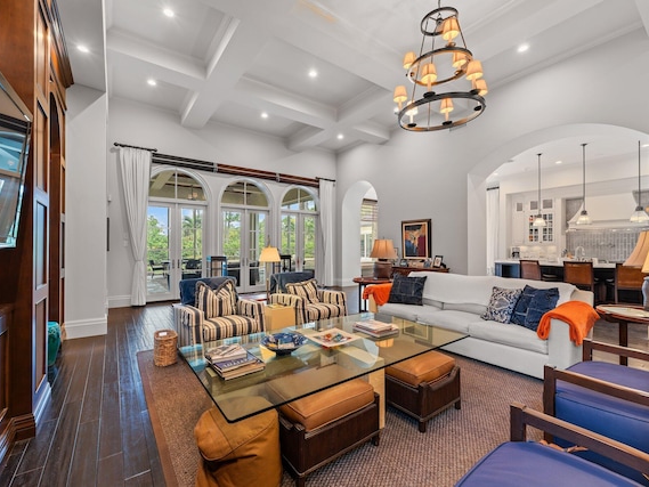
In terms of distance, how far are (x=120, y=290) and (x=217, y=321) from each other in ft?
12.9

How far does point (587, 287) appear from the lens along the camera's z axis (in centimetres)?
571

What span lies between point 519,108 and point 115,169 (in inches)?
285

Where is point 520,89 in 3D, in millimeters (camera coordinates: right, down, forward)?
(3131, -2460, 4921)

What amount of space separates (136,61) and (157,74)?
360 millimetres

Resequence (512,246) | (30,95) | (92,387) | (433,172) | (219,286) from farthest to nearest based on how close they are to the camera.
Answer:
(512,246) → (433,172) → (219,286) → (92,387) → (30,95)

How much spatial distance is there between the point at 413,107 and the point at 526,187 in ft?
26.3

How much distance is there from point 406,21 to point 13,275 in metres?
4.59

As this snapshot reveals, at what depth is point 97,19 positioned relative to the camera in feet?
10.0

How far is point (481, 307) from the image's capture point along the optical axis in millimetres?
3686

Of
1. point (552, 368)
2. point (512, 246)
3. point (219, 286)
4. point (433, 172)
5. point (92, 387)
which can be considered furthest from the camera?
point (512, 246)

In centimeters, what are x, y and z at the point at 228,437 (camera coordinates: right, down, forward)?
(-48, 97, 152)

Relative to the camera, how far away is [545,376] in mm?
1706

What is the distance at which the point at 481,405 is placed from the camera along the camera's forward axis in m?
2.43

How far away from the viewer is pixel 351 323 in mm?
3123

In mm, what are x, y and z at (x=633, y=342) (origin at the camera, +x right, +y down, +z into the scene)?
(3932, 1262, 3942)

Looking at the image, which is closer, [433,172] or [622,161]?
[433,172]

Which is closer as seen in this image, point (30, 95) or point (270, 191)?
point (30, 95)

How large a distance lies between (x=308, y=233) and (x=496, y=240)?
6.26 meters

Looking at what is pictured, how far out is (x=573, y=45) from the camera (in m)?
4.21

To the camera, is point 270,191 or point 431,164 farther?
point 270,191

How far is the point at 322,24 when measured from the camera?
3607 millimetres

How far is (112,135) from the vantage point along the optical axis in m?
5.81
